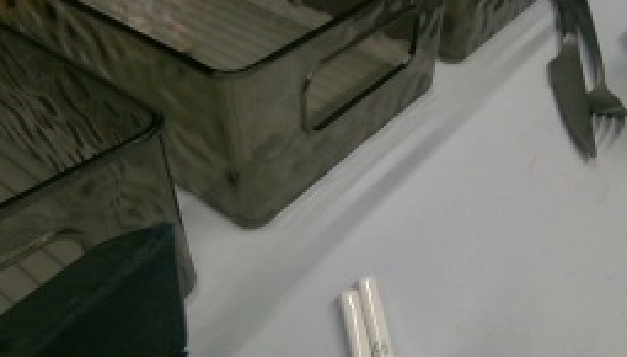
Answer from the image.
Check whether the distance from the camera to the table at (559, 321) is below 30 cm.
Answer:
yes
